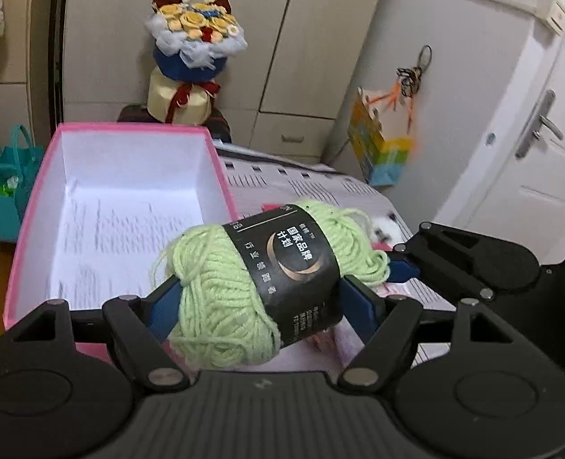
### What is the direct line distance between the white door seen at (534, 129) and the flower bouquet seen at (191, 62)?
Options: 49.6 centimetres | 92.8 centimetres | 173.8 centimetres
92.8 centimetres

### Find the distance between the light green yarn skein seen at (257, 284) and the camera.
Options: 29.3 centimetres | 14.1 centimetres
14.1 centimetres

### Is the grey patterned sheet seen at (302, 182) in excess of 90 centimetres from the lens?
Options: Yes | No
No

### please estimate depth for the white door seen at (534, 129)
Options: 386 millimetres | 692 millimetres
692 millimetres

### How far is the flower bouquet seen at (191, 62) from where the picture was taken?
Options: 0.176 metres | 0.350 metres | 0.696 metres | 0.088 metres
0.696 metres

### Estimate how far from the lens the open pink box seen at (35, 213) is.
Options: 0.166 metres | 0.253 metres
0.253 metres

